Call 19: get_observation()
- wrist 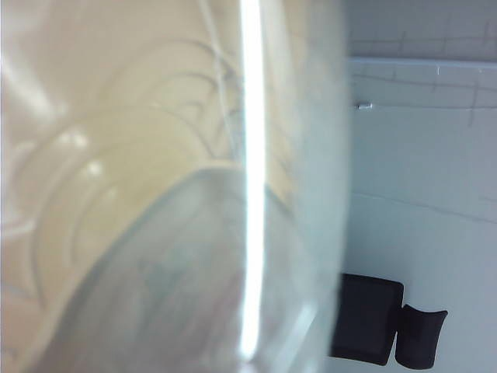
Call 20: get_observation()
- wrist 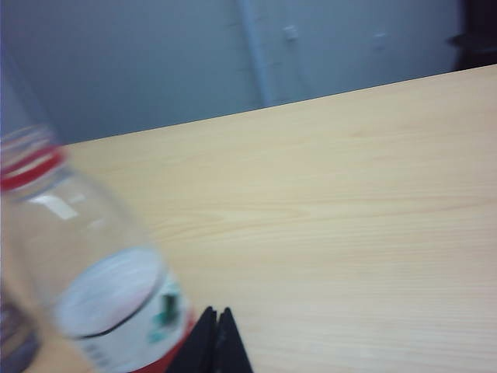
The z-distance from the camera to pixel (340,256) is one foot.
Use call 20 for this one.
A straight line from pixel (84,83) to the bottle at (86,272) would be eight feet long.
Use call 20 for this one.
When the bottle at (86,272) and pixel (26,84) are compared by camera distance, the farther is pixel (26,84).
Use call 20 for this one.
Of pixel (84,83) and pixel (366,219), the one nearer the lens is pixel (366,219).
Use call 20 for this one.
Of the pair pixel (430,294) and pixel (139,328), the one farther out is pixel (430,294).
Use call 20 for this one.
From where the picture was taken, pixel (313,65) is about six feet away.
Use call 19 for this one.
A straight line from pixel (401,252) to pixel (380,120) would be two feet long.
